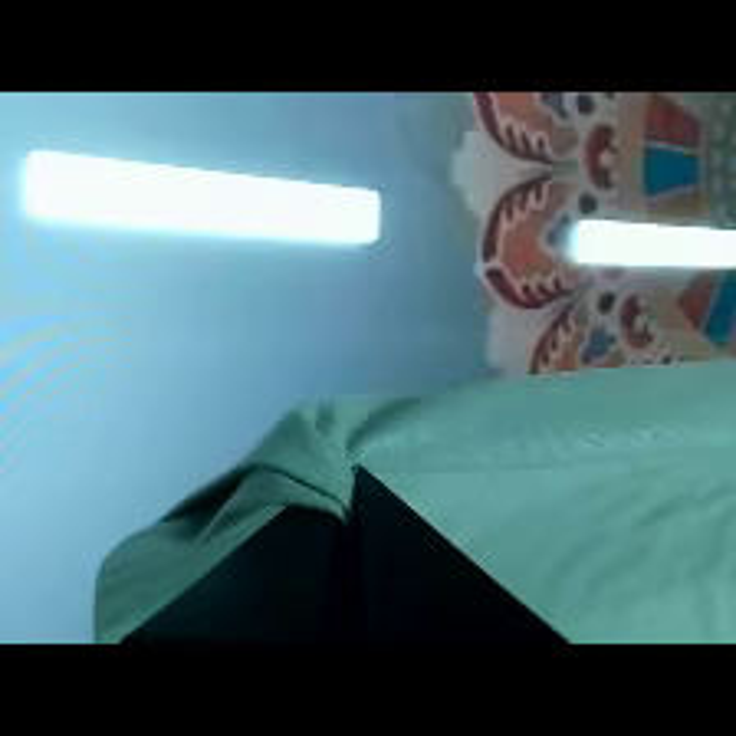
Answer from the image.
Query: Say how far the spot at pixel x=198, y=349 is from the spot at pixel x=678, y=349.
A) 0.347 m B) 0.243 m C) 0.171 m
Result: B
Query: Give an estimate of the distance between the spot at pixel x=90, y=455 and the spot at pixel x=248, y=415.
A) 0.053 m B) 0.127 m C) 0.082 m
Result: A
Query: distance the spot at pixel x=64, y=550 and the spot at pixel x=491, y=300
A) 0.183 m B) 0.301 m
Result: A
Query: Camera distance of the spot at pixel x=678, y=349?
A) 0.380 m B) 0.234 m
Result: A
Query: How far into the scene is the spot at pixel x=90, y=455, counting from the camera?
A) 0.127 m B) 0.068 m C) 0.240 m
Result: C
